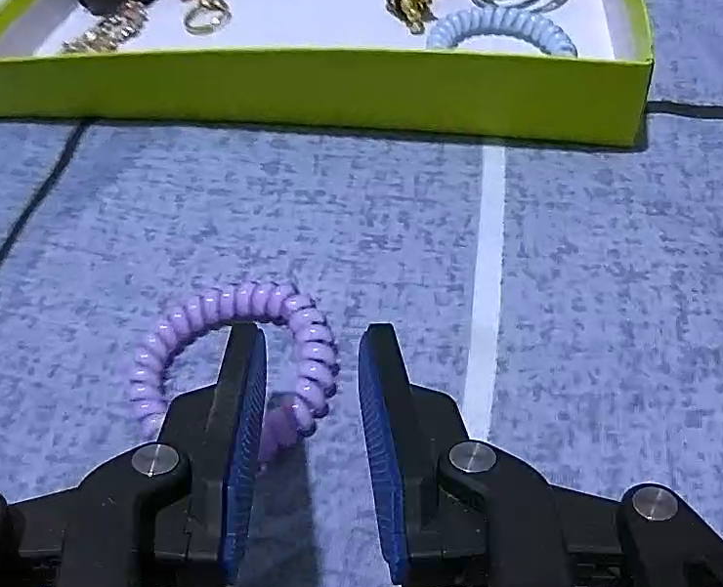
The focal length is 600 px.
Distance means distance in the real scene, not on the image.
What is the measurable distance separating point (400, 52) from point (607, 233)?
3.09 inches

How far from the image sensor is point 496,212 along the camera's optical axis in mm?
168

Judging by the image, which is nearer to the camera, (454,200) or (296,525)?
(296,525)

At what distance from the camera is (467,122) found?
179mm

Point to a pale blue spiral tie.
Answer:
(502, 30)

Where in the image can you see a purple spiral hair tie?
(200, 321)

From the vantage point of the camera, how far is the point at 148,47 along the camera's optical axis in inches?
9.38

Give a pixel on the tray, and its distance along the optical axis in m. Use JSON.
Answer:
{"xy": [312, 94], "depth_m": 0.182}

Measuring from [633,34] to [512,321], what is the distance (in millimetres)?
106

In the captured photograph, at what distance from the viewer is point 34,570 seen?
6.6 centimetres

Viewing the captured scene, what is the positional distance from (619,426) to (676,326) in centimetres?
3.2

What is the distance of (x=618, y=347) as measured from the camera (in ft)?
0.459

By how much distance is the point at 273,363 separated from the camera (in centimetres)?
15.1

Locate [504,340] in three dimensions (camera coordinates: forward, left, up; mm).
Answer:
(146, -35, -12)

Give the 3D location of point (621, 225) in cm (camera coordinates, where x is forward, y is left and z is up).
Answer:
(15.9, -7.4, 1.7)

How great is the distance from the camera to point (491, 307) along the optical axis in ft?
0.499

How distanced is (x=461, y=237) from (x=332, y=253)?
0.118 ft

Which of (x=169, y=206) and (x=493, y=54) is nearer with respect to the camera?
(x=493, y=54)

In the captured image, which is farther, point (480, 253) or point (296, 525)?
point (480, 253)

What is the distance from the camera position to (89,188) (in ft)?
0.630
